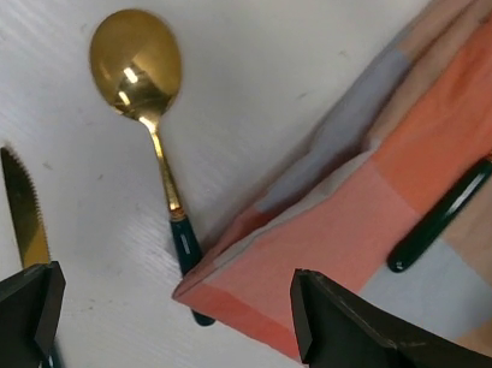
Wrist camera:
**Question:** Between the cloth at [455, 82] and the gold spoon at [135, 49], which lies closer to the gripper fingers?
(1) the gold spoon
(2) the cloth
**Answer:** 1

